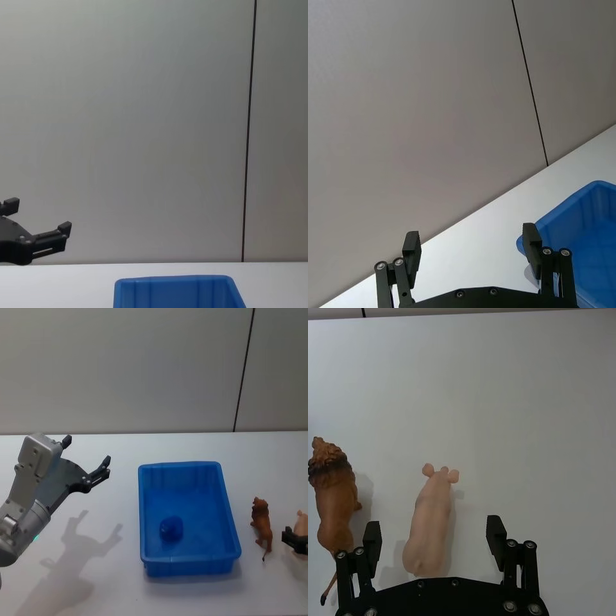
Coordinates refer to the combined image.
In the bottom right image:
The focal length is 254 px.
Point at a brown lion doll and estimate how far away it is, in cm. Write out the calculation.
Position in the image: (336, 501)
Opposite edges: (316, 498), (357, 492)
Apparent span = √((357 - 316)² + (498 - 492)²) = 41 px
Real span ≈ 3.1 cm
Depth = focal length × real span / apparent span = 254 × 3.1 / 41 = 19.2 cm
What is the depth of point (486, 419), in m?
0.291
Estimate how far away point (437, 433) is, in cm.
28.1
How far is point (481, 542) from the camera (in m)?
0.221
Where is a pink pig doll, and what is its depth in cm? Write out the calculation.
Position in the image: (430, 526)
Opposite edges: (412, 517), (449, 525)
Apparent span = √((449 - 412)² + (525 - 517)²) = 38 px
Real span ≈ 3.0 cm
Depth = focal length × real span / apparent span = 254 × 3.0 / 38 = 20.1 cm
